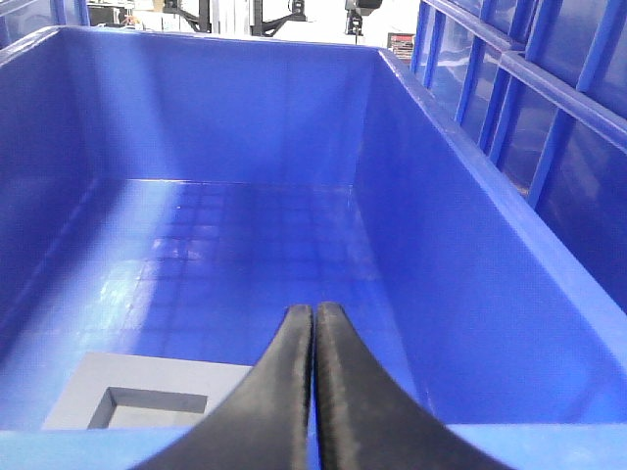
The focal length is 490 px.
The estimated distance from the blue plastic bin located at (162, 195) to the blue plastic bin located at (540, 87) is 40.9 cm.
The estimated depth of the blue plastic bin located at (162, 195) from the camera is 54.7 cm.
